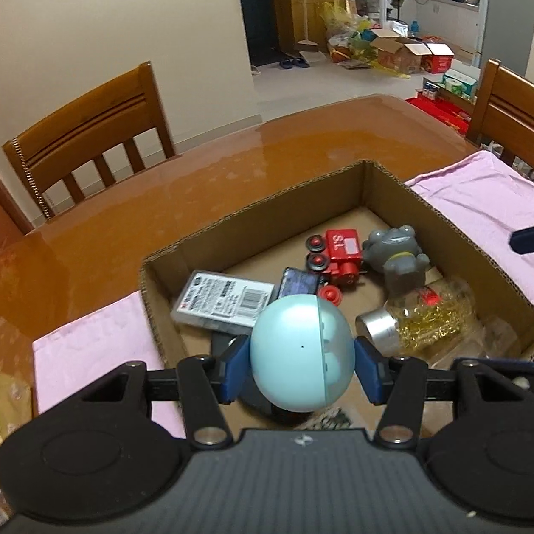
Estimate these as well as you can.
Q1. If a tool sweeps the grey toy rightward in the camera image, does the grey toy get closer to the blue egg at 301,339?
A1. no

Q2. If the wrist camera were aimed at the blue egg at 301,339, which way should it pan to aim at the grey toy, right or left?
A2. right

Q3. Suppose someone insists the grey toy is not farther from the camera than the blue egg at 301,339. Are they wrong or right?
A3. wrong

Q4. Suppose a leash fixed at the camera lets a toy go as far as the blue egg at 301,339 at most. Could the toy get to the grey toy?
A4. no

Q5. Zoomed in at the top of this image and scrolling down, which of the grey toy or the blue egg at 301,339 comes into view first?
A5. the grey toy

